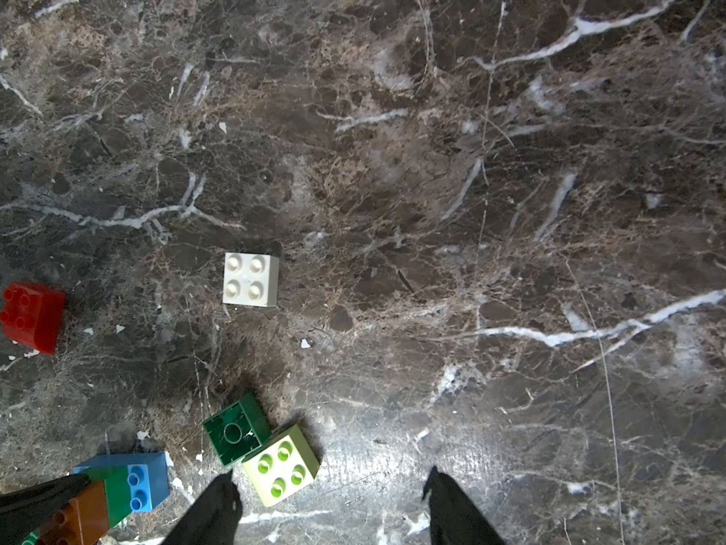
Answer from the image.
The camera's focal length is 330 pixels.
Question: Told to pick the object farther left in the photo, which should the robot choose: the orange brick located at 78,523 or the light green brick located at 282,468?
Options: the orange brick | the light green brick
Answer: the orange brick

Question: To slide the blue brick located at 149,487 toward the light green brick located at 282,468, which way should I push it, right or left, from the camera's view?
Options: left | right
Answer: right

Question: Suppose the image is rotated so its left edge becomes the top edge. Would the orange brick located at 78,523 be above or below the green square brick located at 237,428?
Options: above | below
Answer: above

Question: Ignoring the half of the frame that the green square brick located at 237,428 is missing from, which half remains to look at, left or right?
Options: right | left
Answer: left

